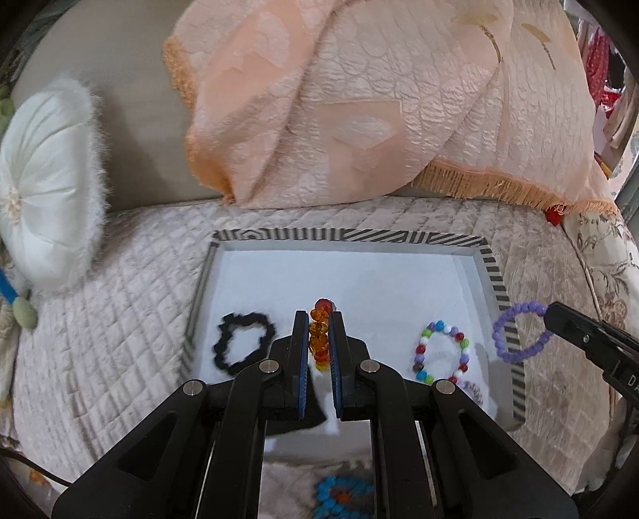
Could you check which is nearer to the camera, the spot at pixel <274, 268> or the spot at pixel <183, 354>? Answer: spot at pixel <183, 354>
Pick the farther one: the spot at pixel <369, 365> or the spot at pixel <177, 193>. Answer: spot at pixel <177, 193>
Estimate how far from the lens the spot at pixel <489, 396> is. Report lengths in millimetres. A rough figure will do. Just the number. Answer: 182
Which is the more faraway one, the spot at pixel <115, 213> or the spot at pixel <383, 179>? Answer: spot at pixel <115, 213>
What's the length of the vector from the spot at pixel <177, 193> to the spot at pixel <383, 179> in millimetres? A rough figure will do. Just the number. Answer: 340
